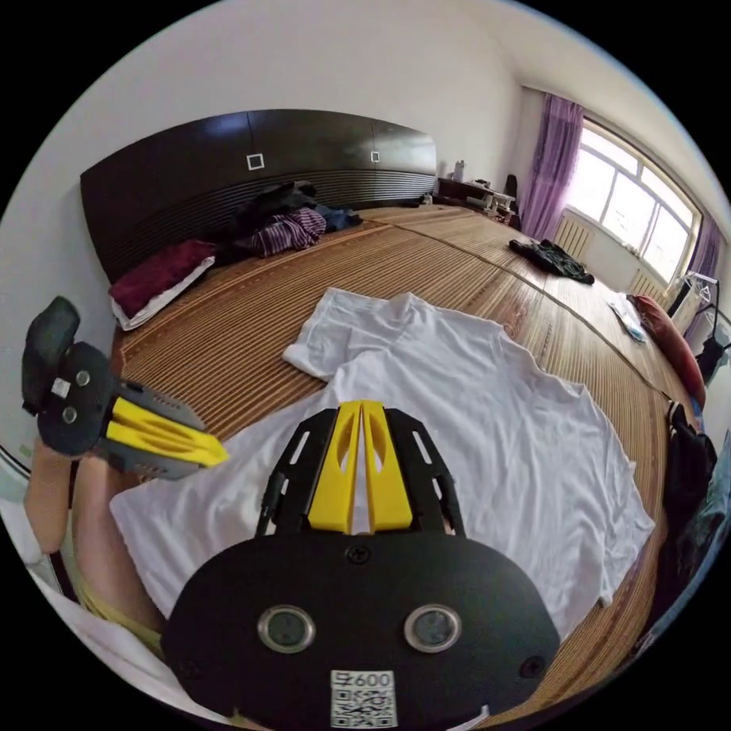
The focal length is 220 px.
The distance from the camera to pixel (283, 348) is 42.2 centimeters.
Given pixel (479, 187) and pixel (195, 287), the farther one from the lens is pixel (479, 187).
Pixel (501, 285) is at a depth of 64.1 centimeters.
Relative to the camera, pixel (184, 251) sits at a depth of 52.3 centimeters.
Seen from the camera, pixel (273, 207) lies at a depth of 70.0 centimeters.
